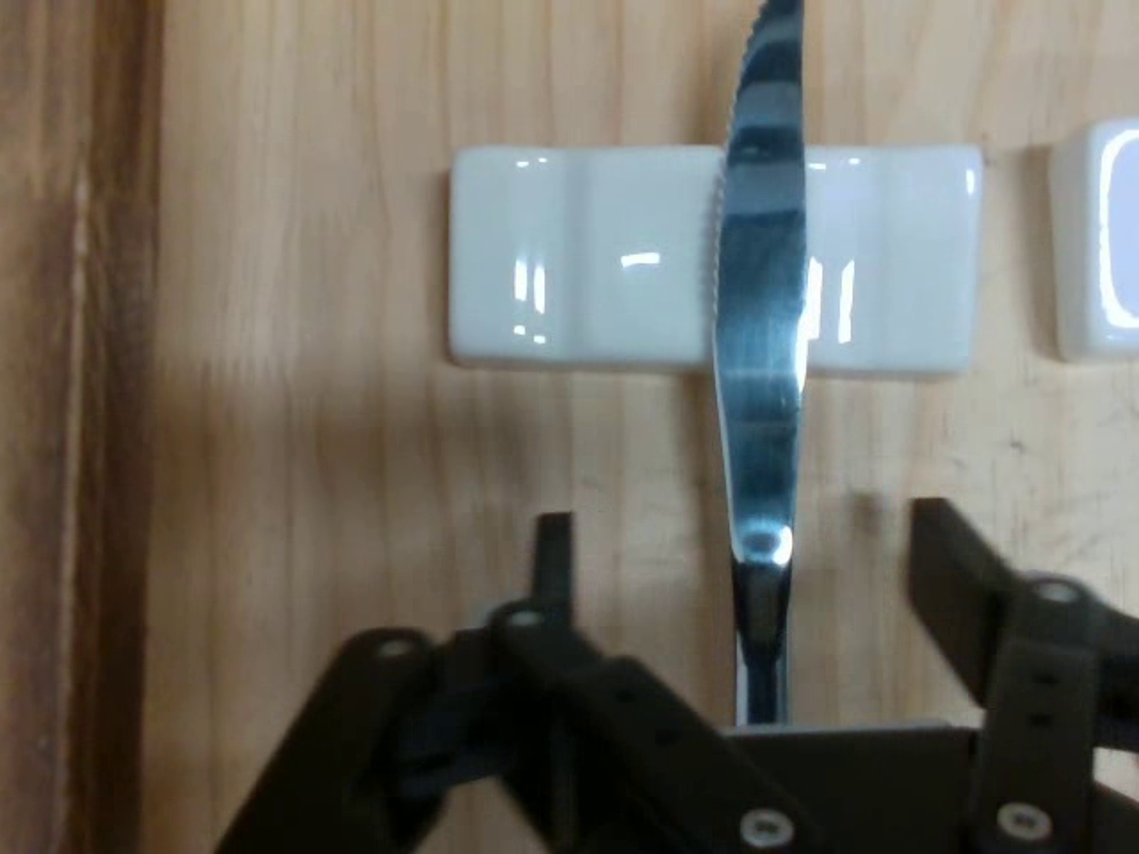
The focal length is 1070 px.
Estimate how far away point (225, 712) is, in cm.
23.2
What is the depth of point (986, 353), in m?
0.217
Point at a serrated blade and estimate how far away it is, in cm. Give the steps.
Location: (760, 262)
Opposite edges: (714, 361), (805, 361)
Apparent size = 805 - 714 = 91 px
Physical size ~ 1.7 cm
Depth = focal length * physical size / apparent size = 1070 * 1.7 / 91 = 20.0 cm
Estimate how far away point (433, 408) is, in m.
0.232
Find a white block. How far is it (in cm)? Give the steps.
Location: (1093, 169)
Opposite edges: (1094, 125), (1094, 358)
Apparent size = 358 - 125 = 233 px
Physical size ~ 4.3 cm
Depth = focal length * physical size / apparent size = 1070 * 4.3 / 233 = 19.7 cm
